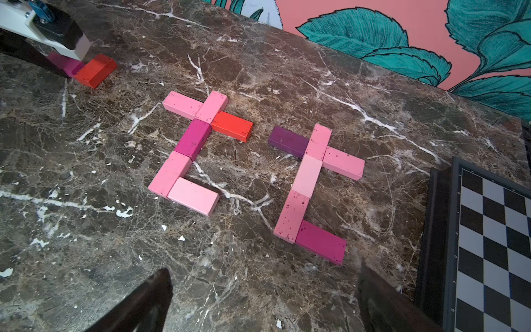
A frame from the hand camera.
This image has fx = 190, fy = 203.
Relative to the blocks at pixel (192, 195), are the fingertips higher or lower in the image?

In the image, the fingertips appear lower than the blocks at pixel (192, 195).

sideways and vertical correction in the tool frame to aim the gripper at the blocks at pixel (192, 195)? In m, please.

Move 0.096 m left and 0.051 m down.

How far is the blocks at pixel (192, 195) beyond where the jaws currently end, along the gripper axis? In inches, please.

Roughly 5.7 in ahead of the tips.

